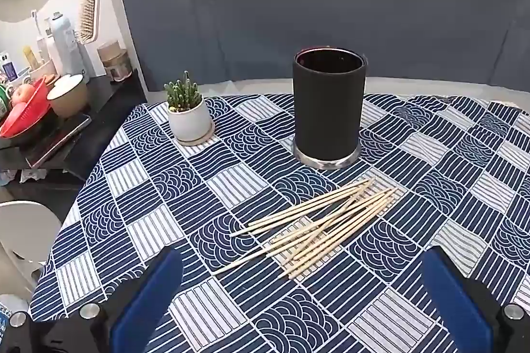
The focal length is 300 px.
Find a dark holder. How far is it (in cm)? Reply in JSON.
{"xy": [329, 103], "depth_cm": 39.8}
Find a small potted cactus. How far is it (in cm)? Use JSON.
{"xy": [187, 113], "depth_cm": 47.5}
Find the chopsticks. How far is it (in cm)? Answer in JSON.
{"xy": [316, 226], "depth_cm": 38.1}
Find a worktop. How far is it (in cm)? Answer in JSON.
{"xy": [470, 161], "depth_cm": 47.5}
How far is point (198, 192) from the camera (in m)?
0.438
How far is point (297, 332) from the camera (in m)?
0.285
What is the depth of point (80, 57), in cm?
59.2
